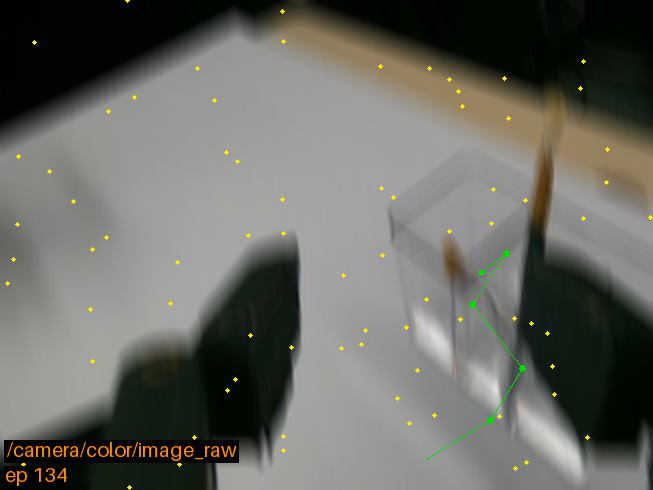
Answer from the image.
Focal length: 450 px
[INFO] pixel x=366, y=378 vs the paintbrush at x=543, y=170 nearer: the paintbrush at x=543, y=170
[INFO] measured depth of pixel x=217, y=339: 7 cm
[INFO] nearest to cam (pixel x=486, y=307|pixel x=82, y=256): pixel x=486, y=307
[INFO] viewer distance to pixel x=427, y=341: 27 cm
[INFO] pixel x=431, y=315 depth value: 23 cm
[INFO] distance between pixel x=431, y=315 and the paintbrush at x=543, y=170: 9 cm
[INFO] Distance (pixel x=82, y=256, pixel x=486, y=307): 35 cm
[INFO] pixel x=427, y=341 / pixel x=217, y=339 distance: 22 cm
